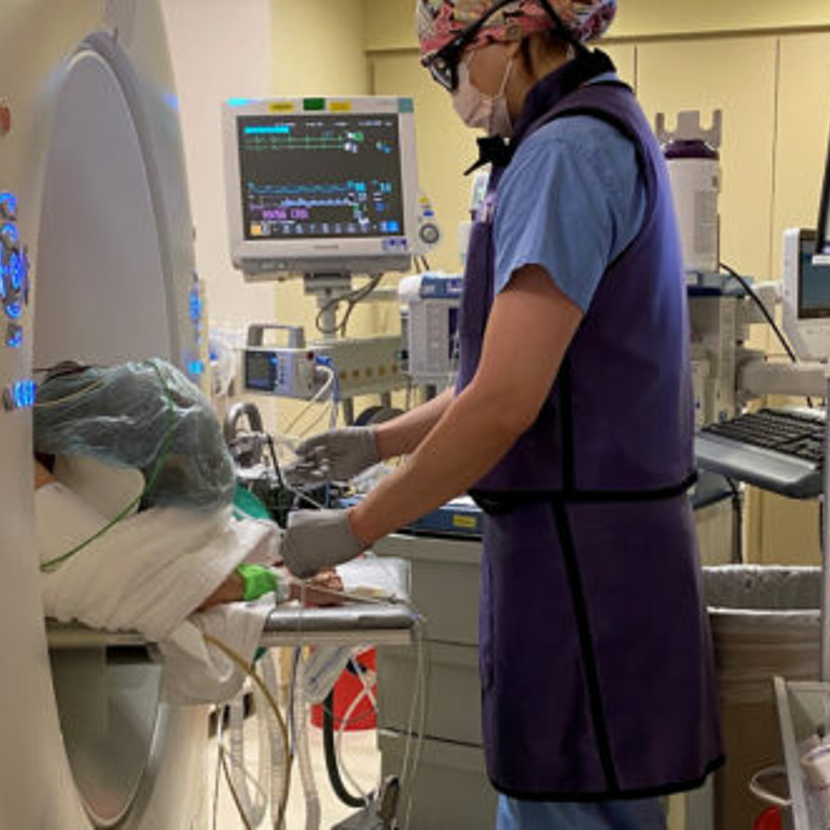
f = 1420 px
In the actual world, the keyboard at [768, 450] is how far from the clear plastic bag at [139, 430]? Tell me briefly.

Close to 1.26 metres.

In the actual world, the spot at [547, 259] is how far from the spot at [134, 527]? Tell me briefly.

Close to 0.65 metres.

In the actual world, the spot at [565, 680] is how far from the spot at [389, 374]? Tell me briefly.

Close to 1.62 metres.

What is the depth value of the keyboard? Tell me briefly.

About 2.61 metres.

